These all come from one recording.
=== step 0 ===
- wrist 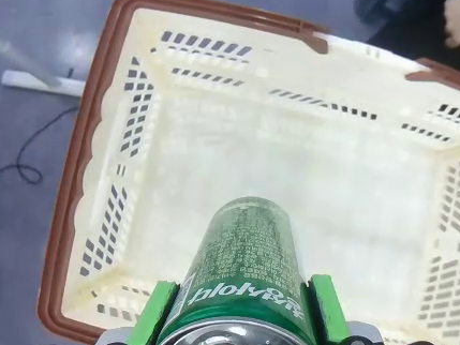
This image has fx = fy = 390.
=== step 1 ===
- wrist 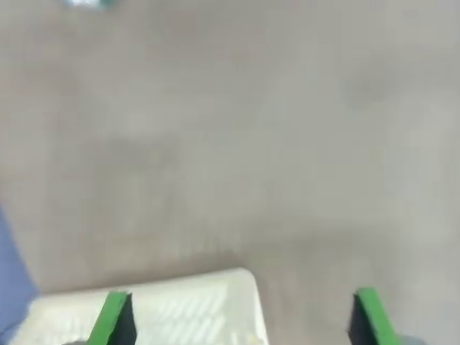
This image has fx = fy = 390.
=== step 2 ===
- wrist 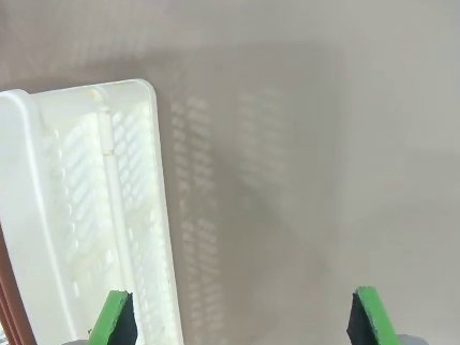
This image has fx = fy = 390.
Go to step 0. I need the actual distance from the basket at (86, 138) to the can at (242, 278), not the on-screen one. The vector from the basket at (86, 138) to the can at (242, 278) has a length of 171 mm.
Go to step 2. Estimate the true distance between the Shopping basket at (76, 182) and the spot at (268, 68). Going straight from the Shopping basket at (76, 182) to the spot at (268, 68) covers 171 mm.
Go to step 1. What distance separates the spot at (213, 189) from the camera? The range from the camera to the spot at (213, 189) is 343 mm.
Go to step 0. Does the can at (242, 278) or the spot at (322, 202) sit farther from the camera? Comparing the spot at (322, 202) and the can at (242, 278), the more distant object is the spot at (322, 202).
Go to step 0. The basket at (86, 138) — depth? The range from the camera to the basket at (86, 138) is 244 mm.
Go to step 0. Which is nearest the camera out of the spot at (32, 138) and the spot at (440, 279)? Looking at the spot at (32, 138) and the spot at (440, 279), what sits nearer the lens is the spot at (440, 279).
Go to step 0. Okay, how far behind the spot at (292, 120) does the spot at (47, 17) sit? The additional distance from the camera to the spot at (47, 17), beyond the spot at (292, 120), is 909 mm.
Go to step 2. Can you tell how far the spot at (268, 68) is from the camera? The z-distance from the camera to the spot at (268, 68) is 299 mm.
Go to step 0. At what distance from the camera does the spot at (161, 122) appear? The z-distance from the camera to the spot at (161, 122) is 448 mm.
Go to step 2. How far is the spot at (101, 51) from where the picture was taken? In camera coordinates, the spot at (101, 51) has a depth of 322 mm.
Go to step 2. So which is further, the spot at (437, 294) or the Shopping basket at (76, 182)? Of the spot at (437, 294) and the Shopping basket at (76, 182), the one with the larger depth is the spot at (437, 294).
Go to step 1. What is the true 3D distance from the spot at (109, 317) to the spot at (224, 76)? A straight line from the spot at (109, 317) to the spot at (224, 76) would be 237 mm long.
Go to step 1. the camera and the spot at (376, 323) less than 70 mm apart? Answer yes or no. No.
